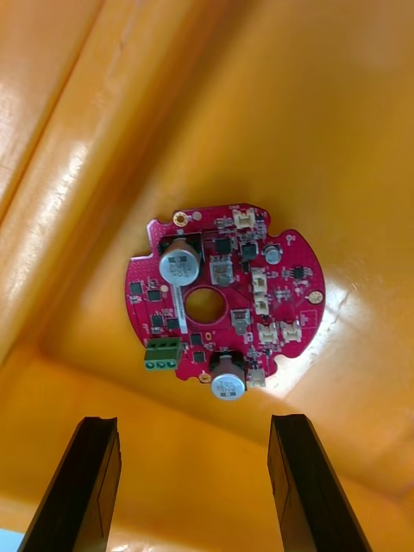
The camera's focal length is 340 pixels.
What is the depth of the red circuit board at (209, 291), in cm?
15.5
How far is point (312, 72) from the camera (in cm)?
13.2
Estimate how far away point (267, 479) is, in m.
0.188
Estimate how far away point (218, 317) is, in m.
0.161
